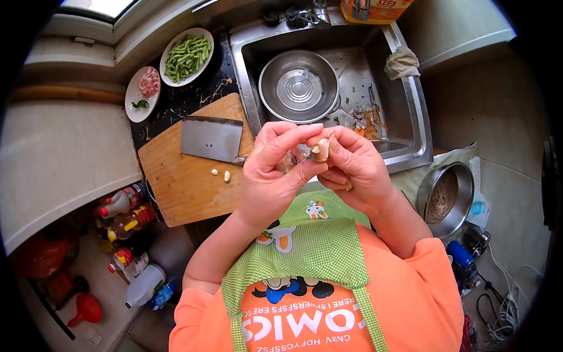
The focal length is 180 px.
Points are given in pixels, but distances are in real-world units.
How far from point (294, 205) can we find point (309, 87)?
0.479 metres

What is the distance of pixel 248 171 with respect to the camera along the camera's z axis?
0.588 ft

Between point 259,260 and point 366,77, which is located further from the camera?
point 366,77

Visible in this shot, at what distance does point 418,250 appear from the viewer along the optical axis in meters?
0.217

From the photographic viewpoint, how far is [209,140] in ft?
1.524

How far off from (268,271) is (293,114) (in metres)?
0.559

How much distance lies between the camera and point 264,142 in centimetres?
19.3

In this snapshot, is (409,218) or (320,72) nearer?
(409,218)

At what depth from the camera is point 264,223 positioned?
199 millimetres

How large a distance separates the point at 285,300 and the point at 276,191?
5.13 inches

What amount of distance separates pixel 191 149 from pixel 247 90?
23.4cm

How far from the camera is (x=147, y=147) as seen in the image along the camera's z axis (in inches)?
19.51

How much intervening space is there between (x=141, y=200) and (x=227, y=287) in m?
0.545

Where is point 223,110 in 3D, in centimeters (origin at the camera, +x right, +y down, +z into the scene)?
(-15.1, -17.3, 44.5)

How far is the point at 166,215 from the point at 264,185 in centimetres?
56.3

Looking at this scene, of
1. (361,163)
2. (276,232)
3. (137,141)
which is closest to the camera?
(361,163)

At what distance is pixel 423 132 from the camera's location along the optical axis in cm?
44.2

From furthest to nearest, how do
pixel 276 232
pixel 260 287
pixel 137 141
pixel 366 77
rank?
pixel 366 77
pixel 137 141
pixel 276 232
pixel 260 287

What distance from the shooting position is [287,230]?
27.7cm

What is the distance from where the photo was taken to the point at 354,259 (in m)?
0.208

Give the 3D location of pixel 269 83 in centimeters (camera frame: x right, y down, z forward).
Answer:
(-4.1, -33.4, 59.9)

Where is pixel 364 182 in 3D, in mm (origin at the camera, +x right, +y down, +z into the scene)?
(86, 6, 176)

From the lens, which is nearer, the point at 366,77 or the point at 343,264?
the point at 343,264
